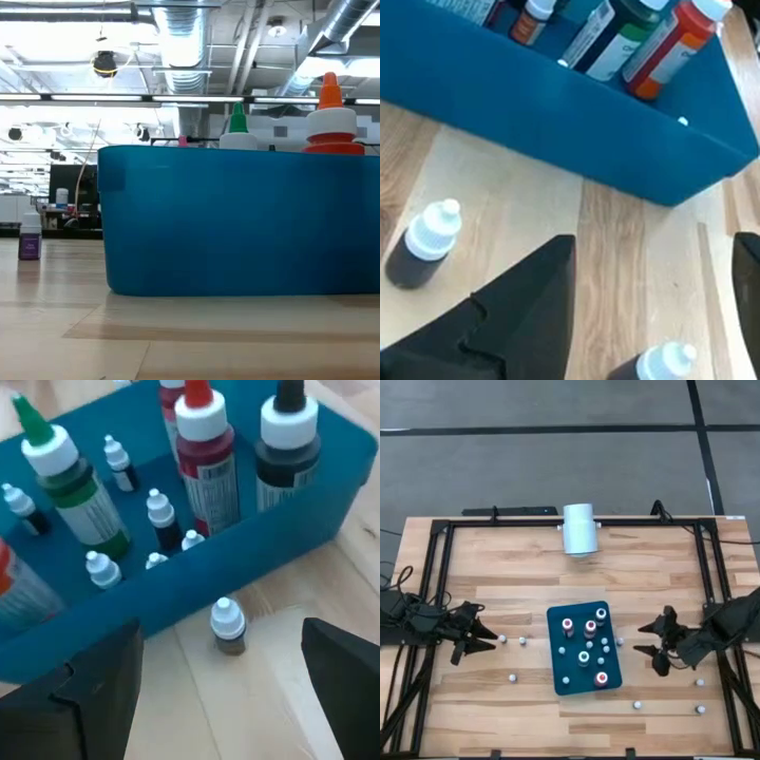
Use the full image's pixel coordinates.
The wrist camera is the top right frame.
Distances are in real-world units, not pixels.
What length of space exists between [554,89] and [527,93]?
14mm

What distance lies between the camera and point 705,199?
378 millimetres

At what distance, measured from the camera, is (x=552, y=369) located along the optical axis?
86 mm

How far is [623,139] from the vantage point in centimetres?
28.7

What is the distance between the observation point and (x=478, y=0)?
0.26 meters

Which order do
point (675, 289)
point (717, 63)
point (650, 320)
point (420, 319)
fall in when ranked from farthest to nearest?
1. point (717, 63)
2. point (675, 289)
3. point (650, 320)
4. point (420, 319)

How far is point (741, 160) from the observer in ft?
0.98

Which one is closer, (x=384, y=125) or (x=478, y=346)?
(x=478, y=346)

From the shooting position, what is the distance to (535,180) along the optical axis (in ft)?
0.96

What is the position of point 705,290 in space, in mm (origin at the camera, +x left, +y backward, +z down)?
(-85, -316, 63)

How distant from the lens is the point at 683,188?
323 mm

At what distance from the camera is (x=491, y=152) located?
0.29 m

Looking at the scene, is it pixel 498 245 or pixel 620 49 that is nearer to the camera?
pixel 498 245

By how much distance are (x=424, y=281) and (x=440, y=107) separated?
0.10 meters

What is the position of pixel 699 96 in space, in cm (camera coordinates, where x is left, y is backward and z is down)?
(-9.8, -37.5, -7.0)

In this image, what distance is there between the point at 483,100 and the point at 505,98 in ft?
0.04

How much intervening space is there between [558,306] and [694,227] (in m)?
0.28
